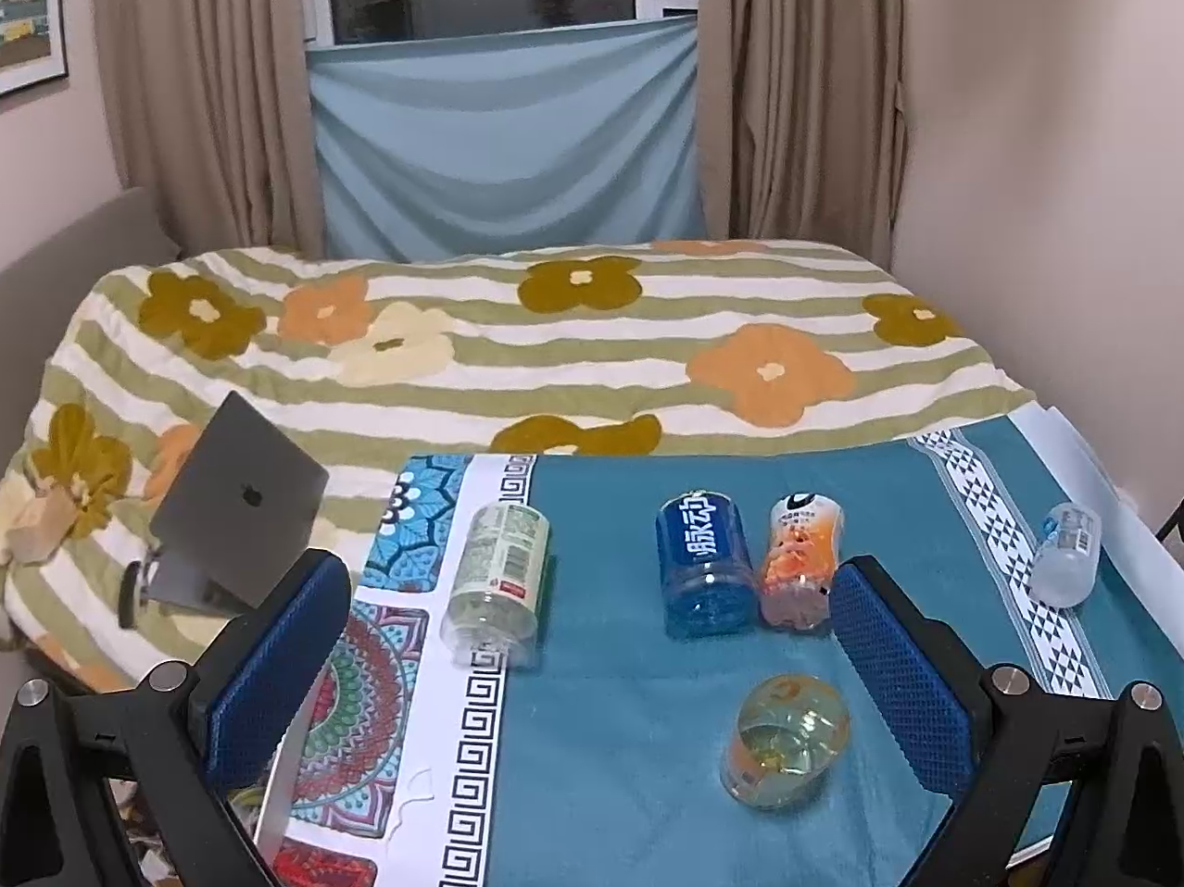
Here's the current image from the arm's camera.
(1) First claim: the yellow cup near [786, 741] is closer to the camera than the blue cup near [705, 565]. Second claim: the blue cup near [705, 565] is closer to the camera than the yellow cup near [786, 741]. Which should be rejected, the second claim or the first claim?
Solution: The second claim.
(2) In 'the yellow cup near [786, 741] is ___ the camera than the blue cup near [705, 565]', which phrase, closer to or farther from, would make the sentence wrong?
Solution: Farther from.
